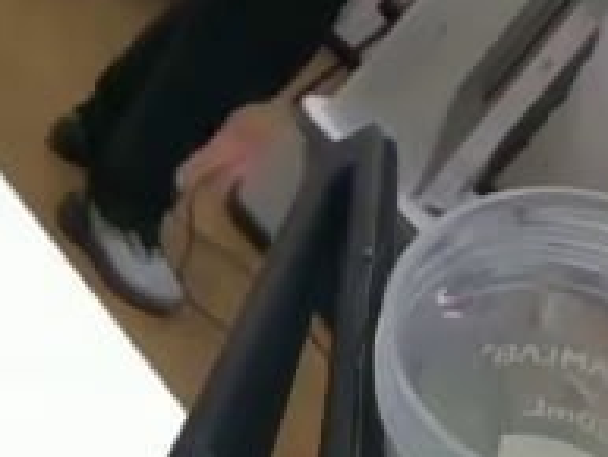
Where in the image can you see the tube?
(559, 427)

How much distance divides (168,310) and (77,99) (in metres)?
0.67

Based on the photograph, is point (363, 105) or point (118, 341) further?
point (363, 105)

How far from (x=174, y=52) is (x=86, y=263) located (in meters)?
0.38

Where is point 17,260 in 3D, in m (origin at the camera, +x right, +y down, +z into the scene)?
(-0.114, 0.013, 0.435)

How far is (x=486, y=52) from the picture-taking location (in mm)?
1934

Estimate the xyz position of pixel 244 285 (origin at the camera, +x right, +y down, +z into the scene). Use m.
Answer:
(-0.107, 0.109, 2.011)

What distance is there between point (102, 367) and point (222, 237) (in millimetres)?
1697

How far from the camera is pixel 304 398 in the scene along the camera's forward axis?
182.1cm

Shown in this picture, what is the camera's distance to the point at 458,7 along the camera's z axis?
1959 mm

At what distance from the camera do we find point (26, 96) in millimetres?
2107

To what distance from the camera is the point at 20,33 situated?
7.633 feet

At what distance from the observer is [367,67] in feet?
6.87

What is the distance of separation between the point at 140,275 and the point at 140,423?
4.429ft

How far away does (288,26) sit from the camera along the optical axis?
159.9 centimetres

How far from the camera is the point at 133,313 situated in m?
1.74
